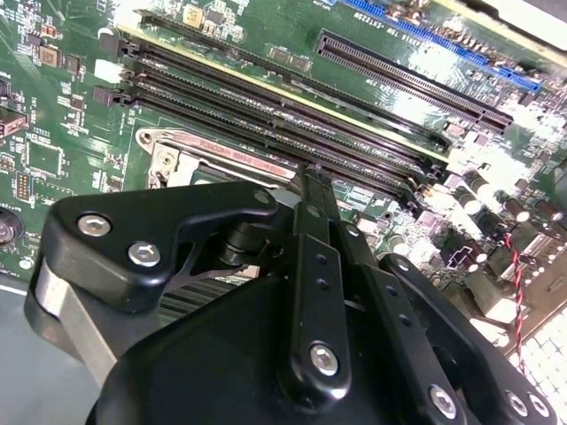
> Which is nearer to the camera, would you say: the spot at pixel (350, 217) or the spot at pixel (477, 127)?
the spot at pixel (477, 127)
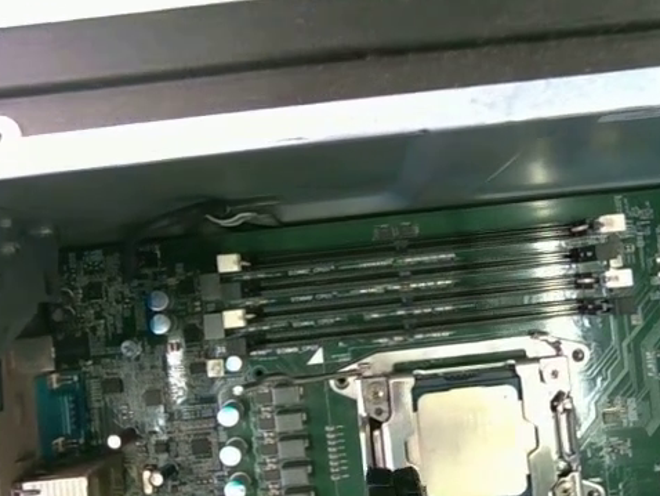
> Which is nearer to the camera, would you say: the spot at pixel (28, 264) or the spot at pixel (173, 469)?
the spot at pixel (28, 264)
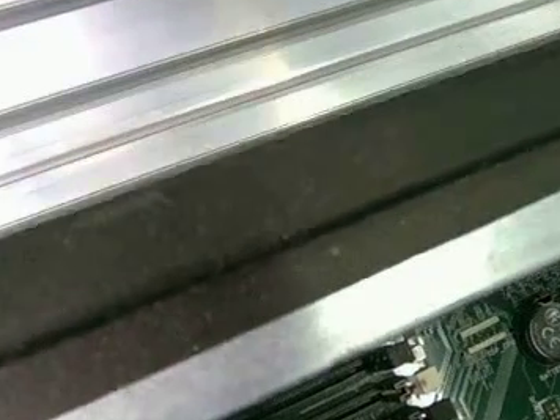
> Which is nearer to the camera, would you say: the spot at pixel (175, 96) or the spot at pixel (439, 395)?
the spot at pixel (439, 395)
